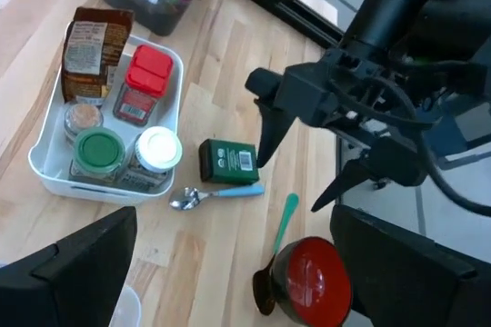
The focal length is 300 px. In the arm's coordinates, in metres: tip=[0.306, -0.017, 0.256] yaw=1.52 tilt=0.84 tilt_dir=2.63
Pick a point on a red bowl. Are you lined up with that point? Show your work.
Red bowl: pixel (309, 278)
Going straight down, the gripper lands at: (113, 263)
Gap right in the image ≈ 0.259 m
Gap up in the image ≈ -0.016 m
Image right, in the arm's axes = (cos(yaw), sin(yaw)) = (cos(1.52), sin(1.52)) = (0.051, 0.999)
Image up, in the arm's axes = (-sin(yaw), cos(yaw)) = (-0.999, 0.051)
Move = gap right × image right + gap up × image up = 0.259 × (0.051, 0.999) + (-0.016) × (-0.999, 0.051) = (0.029, 0.258) m
Target = tip + move = (0.306, -0.017) + (0.029, 0.258) = (0.335, 0.241) m
Distance to move = √(0.029² + 0.258²) = 0.260 m
Lined up (within 0.02 m)? 0.260 ≥ 0.02, so no
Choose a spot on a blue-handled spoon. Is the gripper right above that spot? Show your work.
Blue-handled spoon: pixel (219, 193)
Going straight down, the gripper lands at: (113, 263)
Gap right in the image ≈ 0.130 m
Gap up in the image ≈ 0.097 m
Image right, in the arm's axes = (cos(yaw), sin(yaw)) = (cos(1.52), sin(1.52)) = (0.051, 0.999)
Image up, in the arm's axes = (-sin(yaw), cos(yaw)) = (-0.999, 0.051)
Move = gap right × image right + gap up × image up = 0.130 × (0.051, 0.999) + 0.097 × (-0.999, 0.051) = (-0.090, 0.135) m
Target = tip + move = (0.306, -0.017) + (-0.090, 0.135) = (0.216, 0.118) m
Distance to move = √((-0.090)² + 0.135²) = 0.162 m
Lined up (within 0.02 m)? 0.162 ≥ 0.02, so no
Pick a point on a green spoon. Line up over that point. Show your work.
Green spoon: pixel (284, 225)
Going straight down, the gripper lands at: (113, 263)
Gap right in the image ≈ 0.251 m
Gap up in the image ≈ 0.063 m
Image right, in the arm's axes = (cos(yaw), sin(yaw)) = (cos(1.52), sin(1.52)) = (0.051, 0.999)
Image up, in the arm's axes = (-sin(yaw), cos(yaw)) = (-0.999, 0.051)
Move = gap right × image right + gap up × image up = 0.251 × (0.051, 0.999) + 0.063 × (-0.999, 0.051) = (-0.050, 0.254) m
Target = tip + move = (0.306, -0.017) + (-0.050, 0.254) = (0.256, 0.237) m
Distance to move = √((-0.050)² + 0.254²) = 0.259 m
Lined up to begin with (within 0.02 m)? 0.259 ≥ 0.02, so no
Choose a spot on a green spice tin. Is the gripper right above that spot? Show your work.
Green spice tin: pixel (227, 161)
Going straight down, the gripper lands at: (113, 263)
Gap right in the image ≈ 0.136 m
Gap up in the image ≈ 0.140 m
Image right, in the arm's axes = (cos(yaw), sin(yaw)) = (cos(1.52), sin(1.52)) = (0.051, 0.999)
Image up, in the arm's axes = (-sin(yaw), cos(yaw)) = (-0.999, 0.051)
Move = gap right × image right + gap up × image up = 0.136 × (0.051, 0.999) + 0.140 × (-0.999, 0.051) = (-0.133, 0.143) m
Target = tip + move = (0.306, -0.017) + (-0.133, 0.143) = (0.173, 0.126) m
Distance to move = √((-0.133)² + 0.143²) = 0.195 m
Lined up (within 0.02 m)? 0.195 ≥ 0.02, so no
